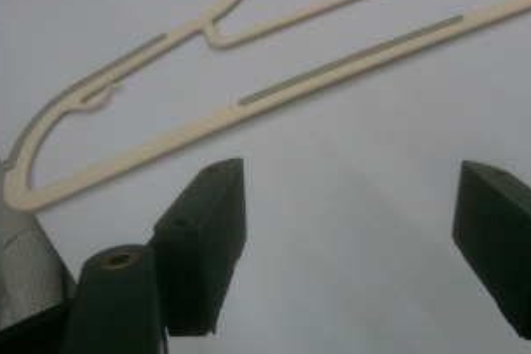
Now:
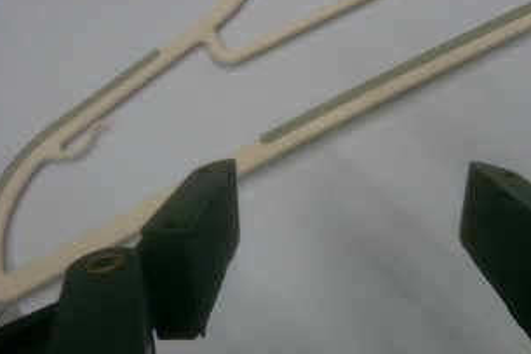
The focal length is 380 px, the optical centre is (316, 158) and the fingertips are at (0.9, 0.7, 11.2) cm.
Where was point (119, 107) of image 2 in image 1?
[131, 74]
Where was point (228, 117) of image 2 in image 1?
[216, 86]
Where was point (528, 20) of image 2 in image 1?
[456, 28]
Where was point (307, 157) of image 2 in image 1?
[274, 118]
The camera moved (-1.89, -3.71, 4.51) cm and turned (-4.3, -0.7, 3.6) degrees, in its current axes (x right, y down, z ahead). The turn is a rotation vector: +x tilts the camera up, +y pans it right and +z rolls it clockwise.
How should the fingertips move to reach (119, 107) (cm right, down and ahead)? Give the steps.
Match in image 1: (131, 74)
Lens distortion: small
With the camera's turn undone = (131, 74) rotated by (4.3, 0.7, -3.6) degrees = (127, 56)
Shift in y = 56 − 107 = -51 px
Pixels from centre = 56 − 158 = -102 px
Depth = (focal length × move down − pixels from centre × move ahead) / shift = (380 × (-3.71) − (-102) × 4.51) / (-51) = (-1409.8 − (-460.02)) / (-51) = -949.78 / (-51) = 18.6 cm
Right of the camera = (x − centre x) × depth / focal length = (119 − 316) × 18.6 / 380 = -9.6 cm
Down from the camera = (y − centre y) × depth / focal length = (107 − 158) × 18.6 / 380 = -2.5 cm
From the fingertips = (right, down, depth) − fingertips = (-9.6, -2.5, 18.6) − (0.9, 0.7, 11.2) = (-10.5, -3.2, 7.4) cm
Would the fingertips close on that exact spot? no
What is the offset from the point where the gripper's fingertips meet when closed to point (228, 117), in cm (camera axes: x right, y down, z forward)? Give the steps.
Match in image 1: (216, 86)
Lens distortion: small
With the camera's turn undone = (216, 86) rotated by (4.3, 0.7, -3.6) degrees = (214, 63)
Shift in y = 63 − 117 = -54 px
Pixels from centre = 63 − 158 = -95 px
Depth = (focal length × move down − pixels from centre × move ahead) / shift = (380 × (-3.71) − (-95) × 4.51) / (-54) = (-1409.8 − (-428.45)) / (-54) = -981.35 / (-54) = 18.2 cm
Right of the camera = (x − centre x) × depth / focal length = (228 − 316) × 18.2 / 380 = -4.2 cm
Down from the camera = (y − centre y) × depth / focal length = (117 − 158) × 18.2 / 380 = -2.0 cm
From the fingertips = (right, down, depth) − fingertips = (-4.2, -2.0, 18.2) − (0.9, 0.7, 11.2) = (-5.1, -2.7, 7.0) cm
Would the fingertips close on that exact spot? no
